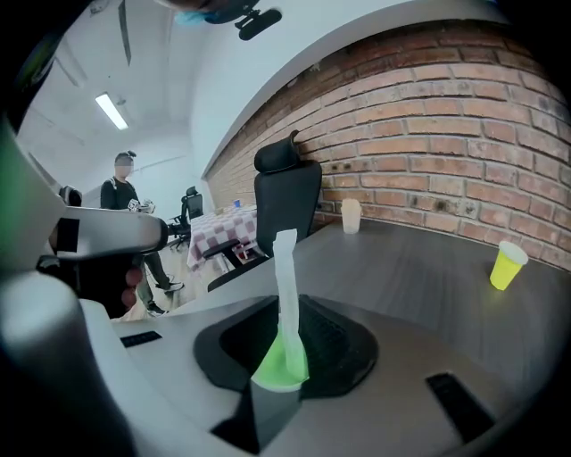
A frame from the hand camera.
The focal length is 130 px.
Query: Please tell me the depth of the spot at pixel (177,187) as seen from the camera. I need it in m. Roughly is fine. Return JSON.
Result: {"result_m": 2.55}
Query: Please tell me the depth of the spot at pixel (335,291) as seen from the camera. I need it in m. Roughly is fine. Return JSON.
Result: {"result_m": 0.22}
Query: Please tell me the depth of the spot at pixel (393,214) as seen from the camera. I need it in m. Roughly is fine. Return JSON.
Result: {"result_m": 0.38}
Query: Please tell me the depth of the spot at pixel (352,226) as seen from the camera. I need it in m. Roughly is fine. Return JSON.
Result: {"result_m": 0.39}
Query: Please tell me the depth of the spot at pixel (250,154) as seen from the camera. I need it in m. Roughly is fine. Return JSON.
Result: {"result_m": 0.96}
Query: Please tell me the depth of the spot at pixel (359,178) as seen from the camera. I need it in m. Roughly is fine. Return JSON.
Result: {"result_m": 0.44}
